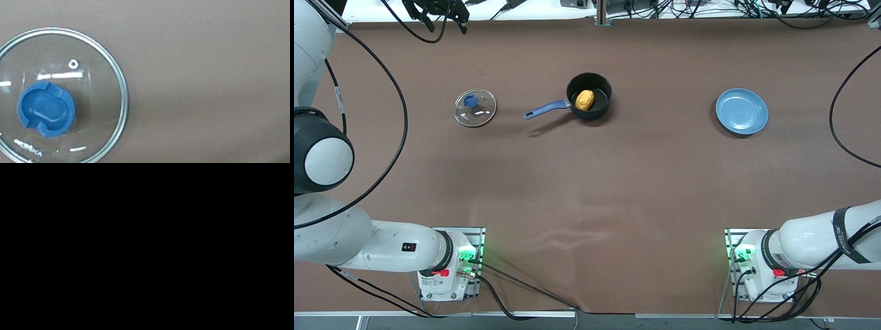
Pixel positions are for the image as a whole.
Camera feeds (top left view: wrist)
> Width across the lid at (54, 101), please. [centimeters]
17.2
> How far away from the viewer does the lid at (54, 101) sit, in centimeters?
49.3
